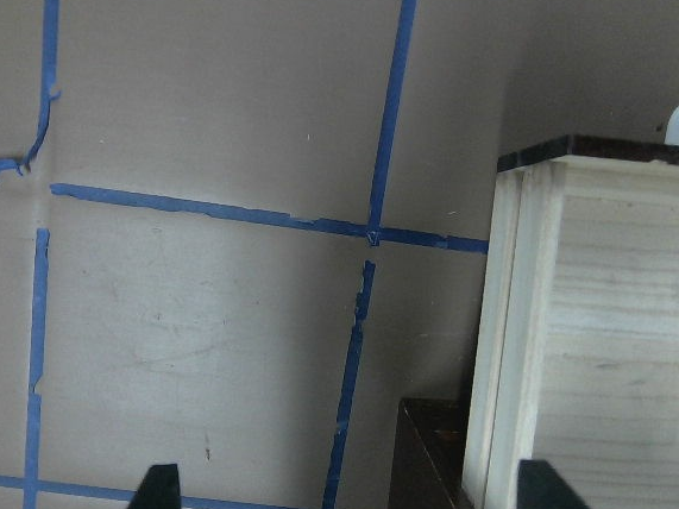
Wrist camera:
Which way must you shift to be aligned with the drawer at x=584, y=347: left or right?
Right
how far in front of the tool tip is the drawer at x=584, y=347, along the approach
~14.9 cm
